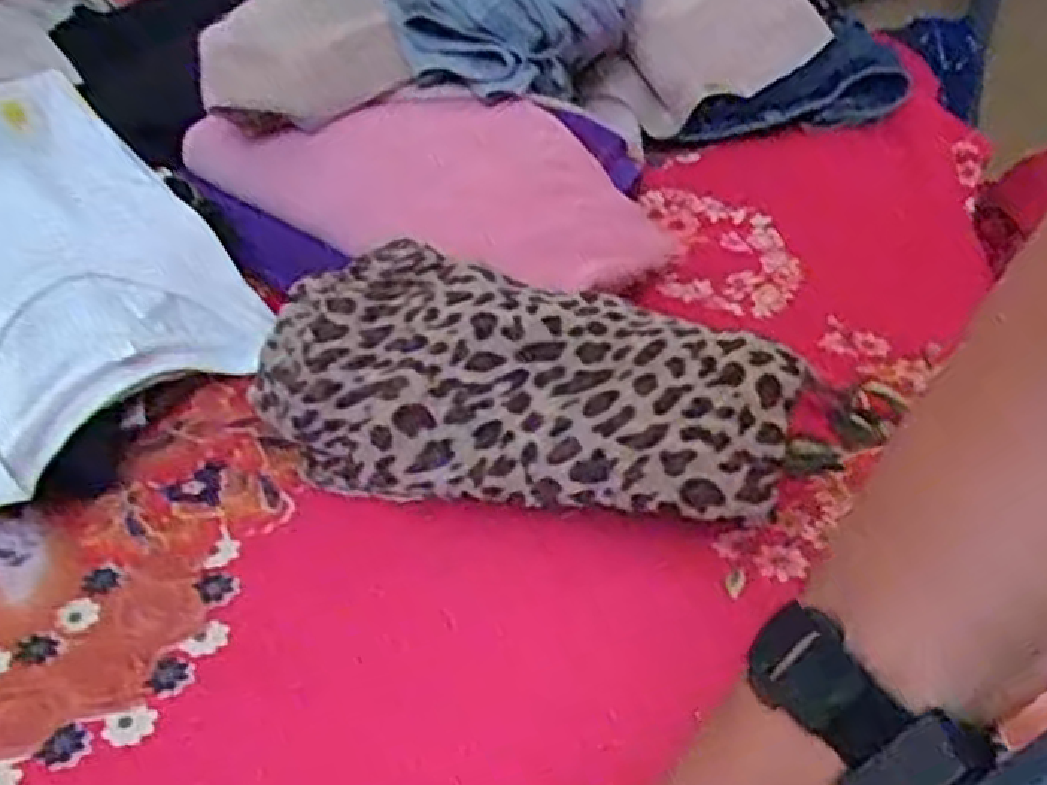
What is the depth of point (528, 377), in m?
0.535
